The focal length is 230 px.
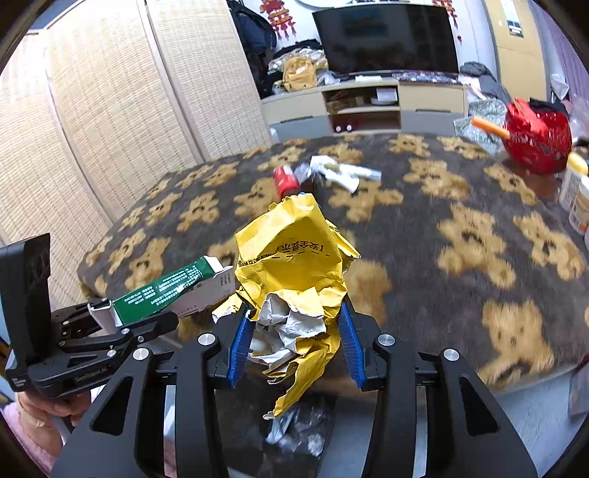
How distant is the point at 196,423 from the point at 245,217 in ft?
1.08

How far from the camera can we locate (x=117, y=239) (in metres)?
0.47

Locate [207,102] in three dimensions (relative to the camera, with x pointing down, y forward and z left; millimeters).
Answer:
(-602, 790, 370)

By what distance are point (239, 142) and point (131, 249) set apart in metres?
0.79

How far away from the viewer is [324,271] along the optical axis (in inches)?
4.20

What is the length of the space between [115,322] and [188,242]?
22.0 cm

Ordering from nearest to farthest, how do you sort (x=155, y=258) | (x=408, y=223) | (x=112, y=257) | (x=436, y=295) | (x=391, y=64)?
(x=436, y=295) → (x=408, y=223) → (x=155, y=258) → (x=112, y=257) → (x=391, y=64)

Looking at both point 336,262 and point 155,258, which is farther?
point 155,258

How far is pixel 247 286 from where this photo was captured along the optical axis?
0.323 feet

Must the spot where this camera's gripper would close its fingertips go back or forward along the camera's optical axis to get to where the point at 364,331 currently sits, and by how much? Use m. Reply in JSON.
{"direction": "back", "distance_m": 0.045}

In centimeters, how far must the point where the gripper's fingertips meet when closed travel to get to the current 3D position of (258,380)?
9.5

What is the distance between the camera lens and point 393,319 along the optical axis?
0.17m

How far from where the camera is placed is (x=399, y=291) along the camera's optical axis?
0.618 ft

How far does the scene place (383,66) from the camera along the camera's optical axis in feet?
4.09

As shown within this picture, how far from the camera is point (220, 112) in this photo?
2.842 ft

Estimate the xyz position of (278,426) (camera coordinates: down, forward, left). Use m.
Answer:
(0.142, 0.131, 0.011)

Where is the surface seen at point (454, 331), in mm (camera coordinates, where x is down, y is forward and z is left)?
(75, 142, -133)

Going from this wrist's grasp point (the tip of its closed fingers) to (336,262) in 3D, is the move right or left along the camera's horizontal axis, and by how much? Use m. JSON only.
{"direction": "right", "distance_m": 0.020}

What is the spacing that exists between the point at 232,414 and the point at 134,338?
101mm

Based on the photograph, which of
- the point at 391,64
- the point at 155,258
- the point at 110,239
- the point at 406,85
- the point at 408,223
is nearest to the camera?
the point at 408,223

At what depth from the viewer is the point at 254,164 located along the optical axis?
1.734 ft

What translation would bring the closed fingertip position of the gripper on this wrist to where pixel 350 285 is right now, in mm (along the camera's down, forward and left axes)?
(6, 81, -53)

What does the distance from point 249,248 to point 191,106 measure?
930mm

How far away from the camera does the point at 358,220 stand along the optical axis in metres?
0.28

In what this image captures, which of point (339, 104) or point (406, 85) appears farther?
point (339, 104)

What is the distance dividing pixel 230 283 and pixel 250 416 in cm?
13.3

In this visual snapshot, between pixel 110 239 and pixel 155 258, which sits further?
pixel 110 239
